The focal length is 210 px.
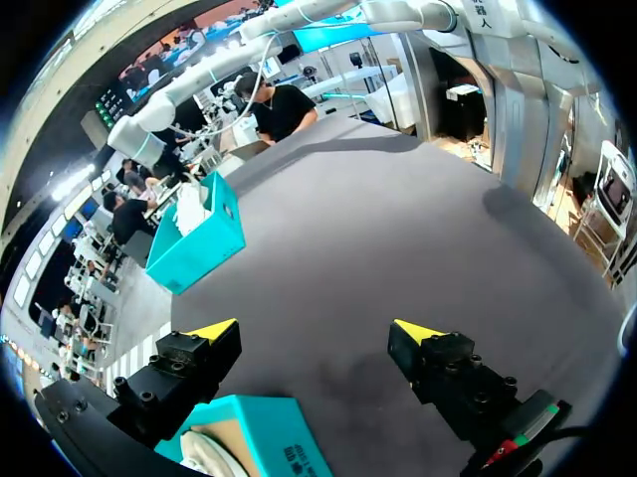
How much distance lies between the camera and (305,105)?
1.328m

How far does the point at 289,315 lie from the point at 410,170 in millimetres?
465

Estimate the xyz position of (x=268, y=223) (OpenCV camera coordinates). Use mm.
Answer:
(-137, -58, 589)

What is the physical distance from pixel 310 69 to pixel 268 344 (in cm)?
550.9

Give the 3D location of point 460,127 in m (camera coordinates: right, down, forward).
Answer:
(1.456, -1.174, 1.517)

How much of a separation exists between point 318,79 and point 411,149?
5205 millimetres

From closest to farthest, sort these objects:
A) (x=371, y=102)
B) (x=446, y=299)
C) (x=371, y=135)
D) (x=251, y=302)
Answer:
(x=446, y=299) < (x=251, y=302) < (x=371, y=135) < (x=371, y=102)

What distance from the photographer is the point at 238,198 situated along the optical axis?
2.544ft

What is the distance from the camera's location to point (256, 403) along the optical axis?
0.193 meters

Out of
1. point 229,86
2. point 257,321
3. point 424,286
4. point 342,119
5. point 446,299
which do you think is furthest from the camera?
point 229,86

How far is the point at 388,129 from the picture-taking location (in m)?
0.689

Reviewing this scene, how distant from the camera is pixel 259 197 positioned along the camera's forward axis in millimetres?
708

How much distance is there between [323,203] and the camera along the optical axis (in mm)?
547

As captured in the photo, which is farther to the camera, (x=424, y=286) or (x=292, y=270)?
(x=292, y=270)

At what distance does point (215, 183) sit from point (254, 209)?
160 millimetres

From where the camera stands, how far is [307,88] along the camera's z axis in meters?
2.053

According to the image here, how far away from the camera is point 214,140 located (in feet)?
11.136

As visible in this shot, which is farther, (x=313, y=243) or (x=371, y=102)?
(x=371, y=102)

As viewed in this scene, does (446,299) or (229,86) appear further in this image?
(229,86)

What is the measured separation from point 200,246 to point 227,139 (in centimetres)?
379.8

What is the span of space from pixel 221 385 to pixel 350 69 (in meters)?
4.577

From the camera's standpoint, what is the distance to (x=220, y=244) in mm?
524

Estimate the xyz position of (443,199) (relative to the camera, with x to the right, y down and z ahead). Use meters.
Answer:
(0.284, -0.099, 0.402)
